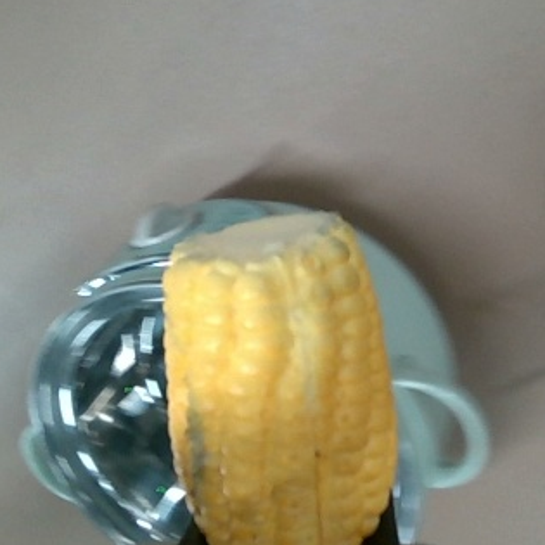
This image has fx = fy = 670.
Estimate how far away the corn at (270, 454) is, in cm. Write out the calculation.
True size ~ 4.1 cm
Edges: (176, 467), (394, 439)
Size in pixels = sqrt((394 - 176)**2 + (467 - 439)**2) = 220 px
Distance = focal length * true size / size in pixels = 670 * 4.1 / 220 = 12.5 cm
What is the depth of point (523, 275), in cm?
41.7
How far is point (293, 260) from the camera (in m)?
0.115
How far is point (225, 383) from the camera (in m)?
0.114
